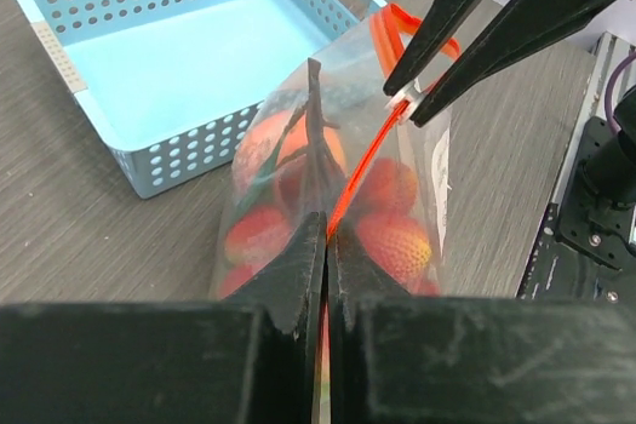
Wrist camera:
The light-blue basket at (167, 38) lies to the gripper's left.
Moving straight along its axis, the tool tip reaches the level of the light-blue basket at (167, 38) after 33.3 centimeters.
